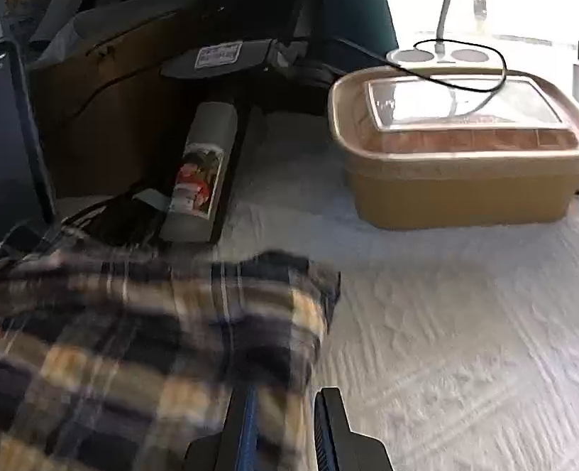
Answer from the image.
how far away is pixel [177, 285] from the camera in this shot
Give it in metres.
From where the picture was taken, pixel [177, 285] is about 0.168 metres away.
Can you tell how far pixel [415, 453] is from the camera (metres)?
The camera is separated from pixel [415, 453] by 0.150 metres.
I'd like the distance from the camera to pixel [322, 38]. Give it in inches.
Pixel [322, 38] has a depth from the camera of 11.2 inches.
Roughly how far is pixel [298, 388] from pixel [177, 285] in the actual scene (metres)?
From pixel [298, 388] to pixel [177, 285] it is 0.063 metres.
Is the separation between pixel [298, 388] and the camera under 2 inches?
no
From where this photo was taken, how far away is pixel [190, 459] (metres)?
Pixel [190, 459] has a depth from the camera of 0.081 metres.
